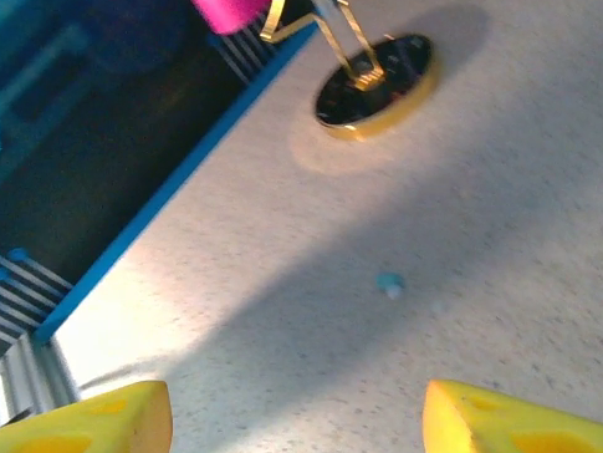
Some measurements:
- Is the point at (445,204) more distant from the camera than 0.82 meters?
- No
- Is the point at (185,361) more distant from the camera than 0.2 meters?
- Yes
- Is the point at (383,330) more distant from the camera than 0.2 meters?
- Yes
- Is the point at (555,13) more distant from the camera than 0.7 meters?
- No
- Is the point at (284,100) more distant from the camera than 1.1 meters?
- No
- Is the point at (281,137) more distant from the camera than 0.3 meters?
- Yes
